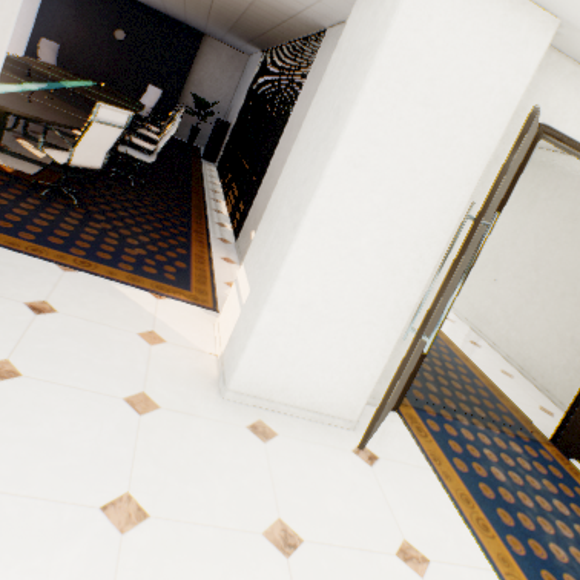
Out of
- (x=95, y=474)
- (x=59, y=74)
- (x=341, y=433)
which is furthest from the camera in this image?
(x=59, y=74)

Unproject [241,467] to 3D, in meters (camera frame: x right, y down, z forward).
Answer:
(-0.25, 0.93, 2.83)

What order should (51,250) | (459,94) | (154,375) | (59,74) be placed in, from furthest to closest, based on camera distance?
1. (59,74)
2. (51,250)
3. (154,375)
4. (459,94)

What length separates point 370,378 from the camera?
3.51 m

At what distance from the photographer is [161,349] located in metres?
3.55

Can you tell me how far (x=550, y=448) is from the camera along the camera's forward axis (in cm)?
478

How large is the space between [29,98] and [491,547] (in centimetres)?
637

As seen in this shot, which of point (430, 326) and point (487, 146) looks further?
point (430, 326)

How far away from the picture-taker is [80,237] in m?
4.67

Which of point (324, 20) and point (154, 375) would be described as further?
point (324, 20)

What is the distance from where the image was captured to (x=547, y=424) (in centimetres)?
537

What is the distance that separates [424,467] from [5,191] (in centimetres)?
458

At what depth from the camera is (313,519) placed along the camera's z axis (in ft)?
8.90

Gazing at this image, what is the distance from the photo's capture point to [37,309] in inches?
132

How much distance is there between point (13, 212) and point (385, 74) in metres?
3.64

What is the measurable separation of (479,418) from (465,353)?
1.83 m

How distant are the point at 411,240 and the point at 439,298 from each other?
1.33 feet

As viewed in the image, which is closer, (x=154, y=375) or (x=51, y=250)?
(x=154, y=375)

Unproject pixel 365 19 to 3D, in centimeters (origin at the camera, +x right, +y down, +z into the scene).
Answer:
(50, -178, 299)

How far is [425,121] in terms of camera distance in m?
2.83

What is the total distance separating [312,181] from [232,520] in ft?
6.08

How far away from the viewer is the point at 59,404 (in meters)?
2.68

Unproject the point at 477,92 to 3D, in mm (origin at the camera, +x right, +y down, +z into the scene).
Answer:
(1150, -1206, 2812)
